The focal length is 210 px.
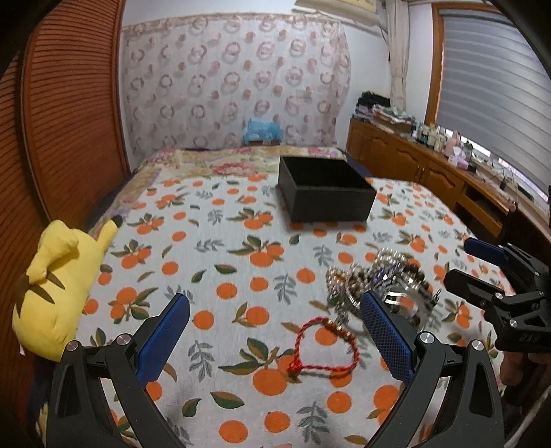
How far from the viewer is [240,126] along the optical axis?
1920 mm

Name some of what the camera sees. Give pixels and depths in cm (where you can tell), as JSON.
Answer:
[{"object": "wooden sideboard", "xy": [430, 172], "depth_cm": 116.9}, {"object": "yellow plush toy", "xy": [59, 289]}, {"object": "blue bag", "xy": [263, 129], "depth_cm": 192.6}, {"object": "red cord bracelet", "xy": [322, 346]}, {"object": "open black box", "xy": [324, 188]}]

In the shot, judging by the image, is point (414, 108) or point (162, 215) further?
point (414, 108)

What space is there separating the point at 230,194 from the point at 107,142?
101.8 centimetres

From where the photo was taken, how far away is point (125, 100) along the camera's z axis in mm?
1388

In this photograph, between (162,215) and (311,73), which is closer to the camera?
(162,215)

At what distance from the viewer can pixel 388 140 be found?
5.100 ft

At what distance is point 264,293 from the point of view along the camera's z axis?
0.211 meters

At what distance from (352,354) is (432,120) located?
222.7 centimetres

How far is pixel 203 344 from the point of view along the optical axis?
163 millimetres

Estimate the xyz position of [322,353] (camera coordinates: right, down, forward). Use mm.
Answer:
(41, 104, 163)

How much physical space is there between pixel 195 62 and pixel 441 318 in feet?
7.502

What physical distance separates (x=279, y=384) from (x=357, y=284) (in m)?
0.126

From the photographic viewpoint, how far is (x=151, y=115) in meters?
1.588

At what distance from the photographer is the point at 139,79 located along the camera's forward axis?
130.8cm

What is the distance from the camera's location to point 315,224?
0.306m

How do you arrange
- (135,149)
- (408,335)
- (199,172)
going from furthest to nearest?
1. (135,149)
2. (199,172)
3. (408,335)

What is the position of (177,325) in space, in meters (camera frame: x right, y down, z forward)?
(-0.050, 0.047, 0.094)
